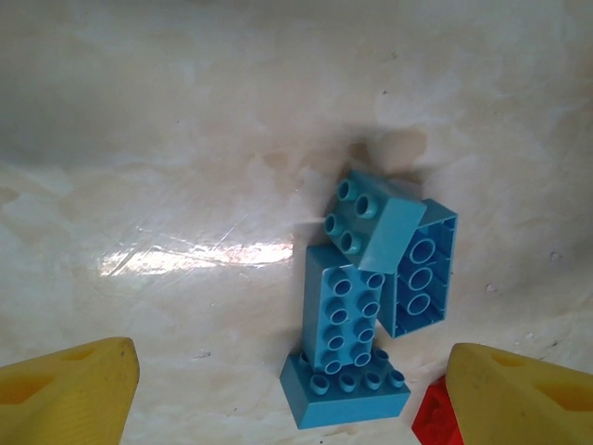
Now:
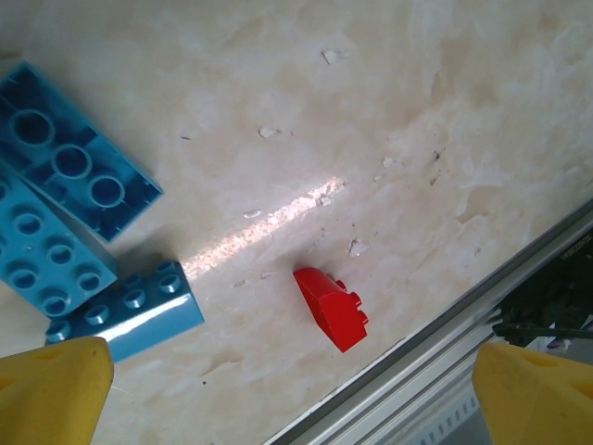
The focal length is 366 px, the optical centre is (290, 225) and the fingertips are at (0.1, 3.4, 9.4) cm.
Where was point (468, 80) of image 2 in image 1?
out of view
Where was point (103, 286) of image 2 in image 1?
[361, 363]
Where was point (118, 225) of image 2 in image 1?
[406, 329]
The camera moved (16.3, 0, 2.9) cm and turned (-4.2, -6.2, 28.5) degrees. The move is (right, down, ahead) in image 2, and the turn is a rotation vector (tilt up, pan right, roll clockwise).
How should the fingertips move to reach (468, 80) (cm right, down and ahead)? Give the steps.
In image 1: out of view, so can't triangulate
Estimated depth ≈ 23.2 cm
Right of the camera ≈ 11.4 cm
Down from the camera ≈ -9.3 cm
Offset = (right, down, depth) - fingertips = (11.4, -9.3, 23.2) - (0.1, 3.4, 9.4) = (11.3, -12.7, 13.8) cm
Between the fingers? no
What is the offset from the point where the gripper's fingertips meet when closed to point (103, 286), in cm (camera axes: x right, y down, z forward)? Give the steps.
In image 1: (361, 363)
Lens distortion: small
With the camera's turn undone = (361, 363) rotated by (4.2, 6.2, -28.5) degrees = (452, 278)
Parallax in x = 452 - 103 = 349 px
Pixels from centre = 452 - 290 = 162 px
Depth = (focal length * move right - pixels from centre * move ahead) / parallax = (366 * 16.3 - 162 * 2.9) / 349 = (5965.8 - 469.8) / 349 = 5496 / 349 = 15.7 cm
Right of the camera = (x - centre x) * depth / focal length = (103 - 290) * 15.7 / 366 = -8.0 cm
Down from the camera = (y - centre y) * depth / focal length = (286 - 225) * 15.7 / 366 = 2.6 cm
Offset = (right, down, depth) - fingertips = (-8.0, 2.6, 15.7) - (0.1, 3.4, 9.4) = (-8.1, -0.8, 6.3) cm
Between the fingers? no
